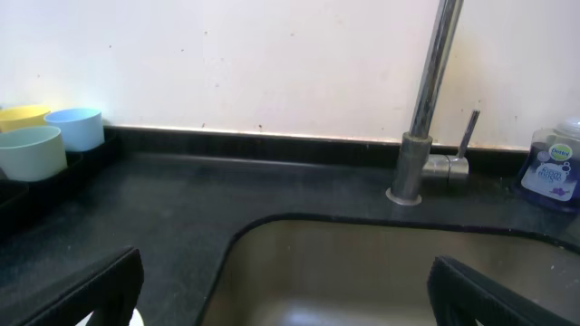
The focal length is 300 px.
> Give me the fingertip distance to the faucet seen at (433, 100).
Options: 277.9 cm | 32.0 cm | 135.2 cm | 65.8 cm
32.0 cm
